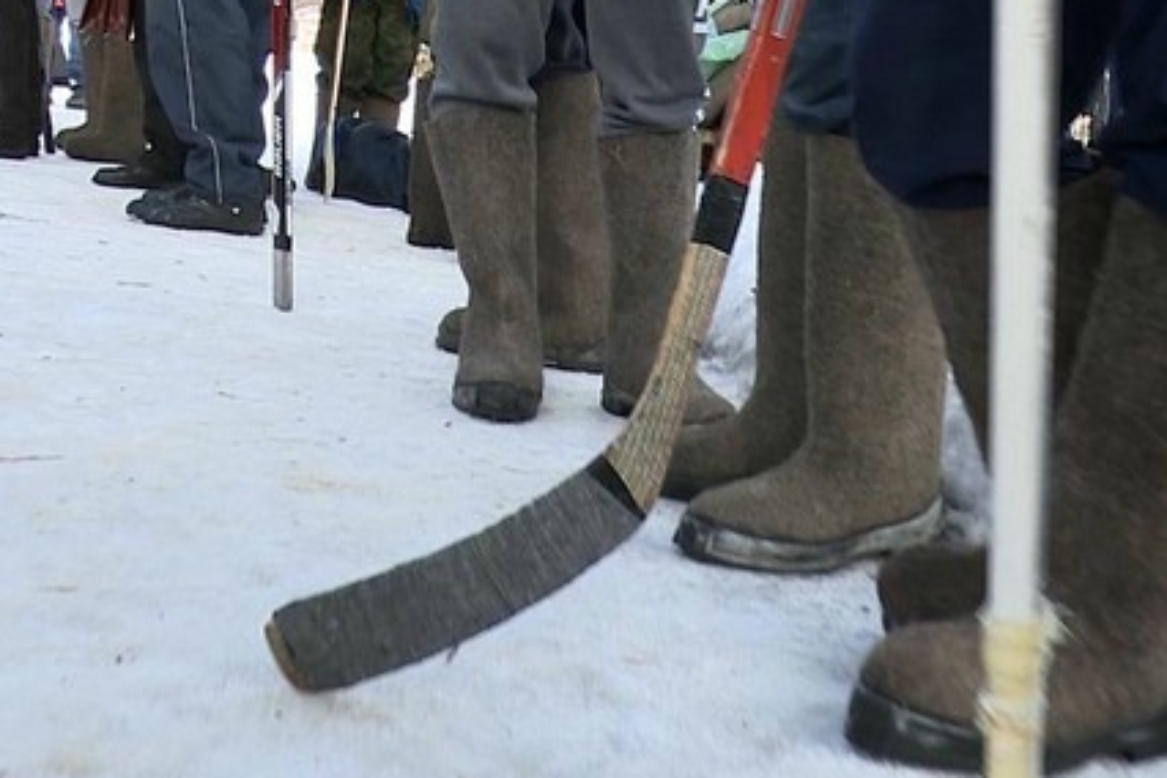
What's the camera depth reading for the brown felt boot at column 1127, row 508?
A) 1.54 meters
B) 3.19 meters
A
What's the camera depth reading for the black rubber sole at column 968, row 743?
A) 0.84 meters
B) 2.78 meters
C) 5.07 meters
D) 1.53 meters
D
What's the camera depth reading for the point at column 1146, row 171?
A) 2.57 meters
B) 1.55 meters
B
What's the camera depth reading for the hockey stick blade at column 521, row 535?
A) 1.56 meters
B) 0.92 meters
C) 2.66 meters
A
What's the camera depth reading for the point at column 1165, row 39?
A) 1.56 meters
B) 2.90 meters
A
